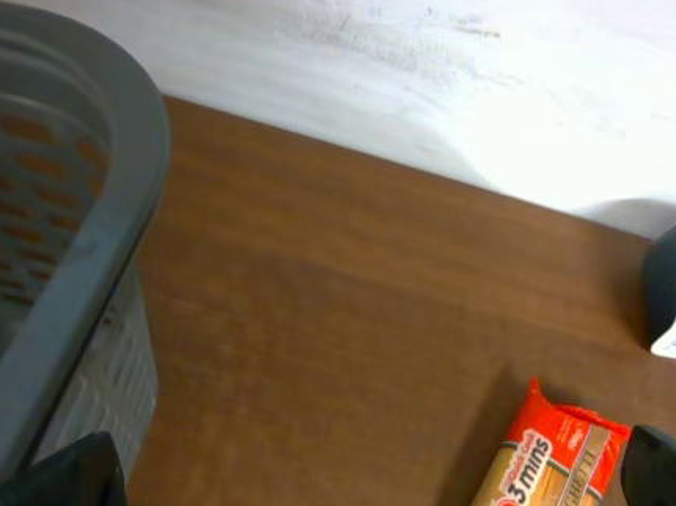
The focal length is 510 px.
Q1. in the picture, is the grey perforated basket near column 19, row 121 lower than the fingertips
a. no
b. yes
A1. a

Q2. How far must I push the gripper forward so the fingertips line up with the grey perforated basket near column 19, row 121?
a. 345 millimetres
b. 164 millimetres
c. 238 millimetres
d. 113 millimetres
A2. b

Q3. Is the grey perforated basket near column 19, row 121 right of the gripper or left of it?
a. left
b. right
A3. a

